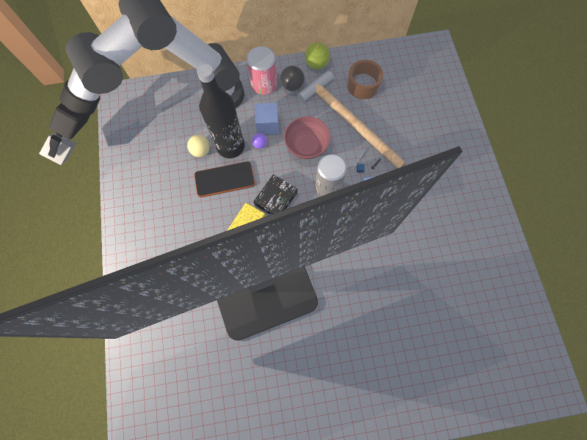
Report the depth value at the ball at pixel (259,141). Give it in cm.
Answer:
100.1 cm
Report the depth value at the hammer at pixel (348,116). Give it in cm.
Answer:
103.5 cm
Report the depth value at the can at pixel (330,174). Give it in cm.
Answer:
87.9 cm
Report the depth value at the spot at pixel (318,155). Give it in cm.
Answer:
98.1 cm
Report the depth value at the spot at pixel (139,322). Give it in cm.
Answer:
69.2 cm
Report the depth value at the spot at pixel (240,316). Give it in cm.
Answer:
89.8 cm
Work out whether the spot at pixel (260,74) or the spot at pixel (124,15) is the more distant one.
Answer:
the spot at pixel (260,74)
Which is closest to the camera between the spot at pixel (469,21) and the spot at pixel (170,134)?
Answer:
the spot at pixel (170,134)
